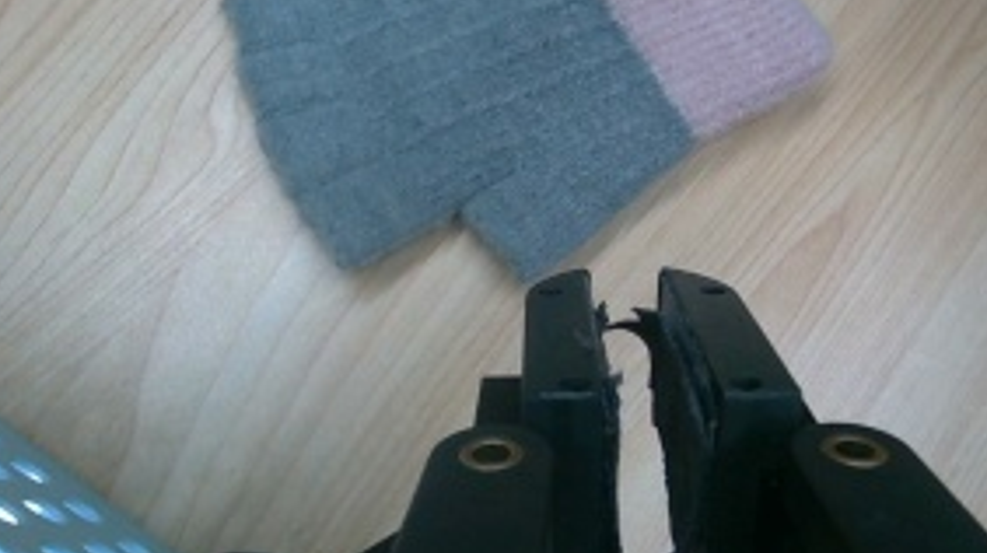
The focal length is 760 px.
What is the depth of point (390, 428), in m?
0.20
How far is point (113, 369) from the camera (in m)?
0.20
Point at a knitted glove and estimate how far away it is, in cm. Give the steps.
Pixel: (488, 71)
Endpoints: (273, 163), (806, 13)
Size in the image = √((806 − 273)² + (163 − 13)²) = 554 px
Real size ≈ 16.4 cm
Distance from the camera = focal length × real size / size in the image = 760 × 16.4 / 554 = 22.5 cm
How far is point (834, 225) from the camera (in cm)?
22.7
